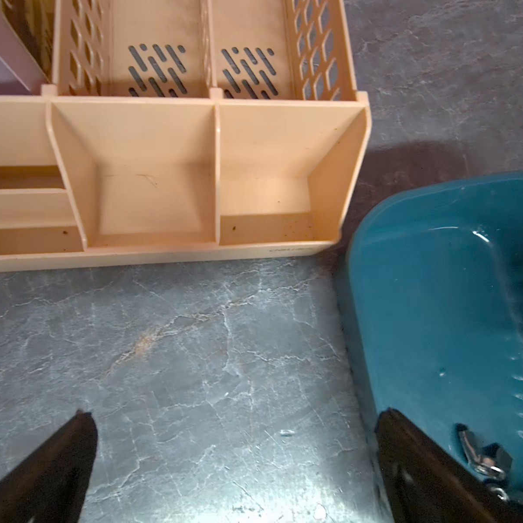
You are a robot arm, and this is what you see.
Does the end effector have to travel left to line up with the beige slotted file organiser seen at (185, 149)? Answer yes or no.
yes
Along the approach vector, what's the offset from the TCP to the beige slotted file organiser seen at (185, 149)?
132 mm
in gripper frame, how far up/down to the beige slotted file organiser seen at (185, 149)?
62 mm up
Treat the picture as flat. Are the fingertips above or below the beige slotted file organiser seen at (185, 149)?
below
